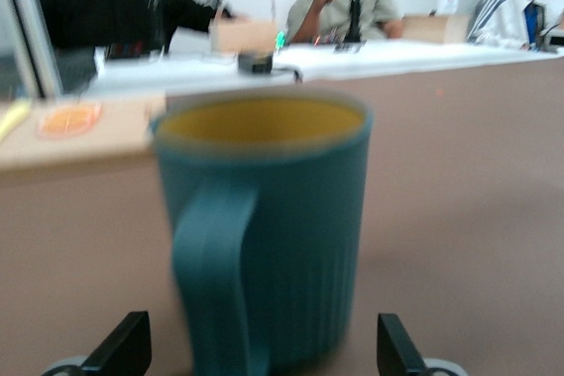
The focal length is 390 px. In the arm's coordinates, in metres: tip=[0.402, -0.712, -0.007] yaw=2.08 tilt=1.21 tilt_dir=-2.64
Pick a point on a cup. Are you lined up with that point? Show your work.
Cup: pixel (265, 244)
Spot straight below the gripper: (263, 339)
Gap right in the image ≈ 0.004 m
Gap up in the image ≈ -0.016 m (measured parallel to the ground, though from here the point appears above the landing spot)
Image right, in the arm's axes = (cos(yaw), sin(yaw)) = (cos(2.08), sin(2.08)) = (-0.487, 0.873)
Image up, in the arm's axes = (-sin(yaw), cos(yaw)) = (-0.873, -0.487)
Move = gap right × image right + gap up × image up = 0.004 × (-0.487, 0.873) + (-0.016) × (-0.873, -0.487) = (0.012, 0.011) m
New position = tip + move = (0.402, -0.712) + (0.012, 0.011) = (0.414, -0.701) m
Length of the move = √(0.012² + 0.011²) = 0.016 m
Lined up (within 0.02 m)? 0.016 < 0.02, so yes
